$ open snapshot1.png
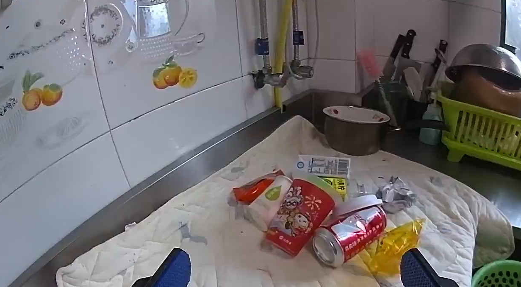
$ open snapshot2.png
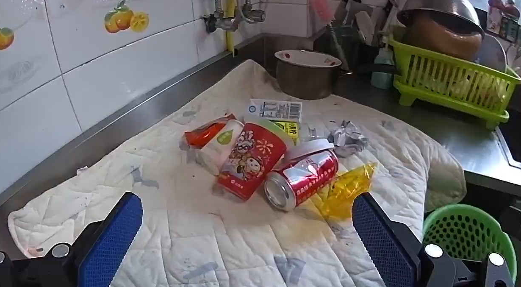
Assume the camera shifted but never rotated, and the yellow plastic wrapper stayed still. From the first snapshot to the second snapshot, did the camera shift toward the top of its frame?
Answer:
No.
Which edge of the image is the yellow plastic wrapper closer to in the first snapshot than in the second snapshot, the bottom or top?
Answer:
Bottom.
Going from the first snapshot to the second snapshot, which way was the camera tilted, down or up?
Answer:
Down.
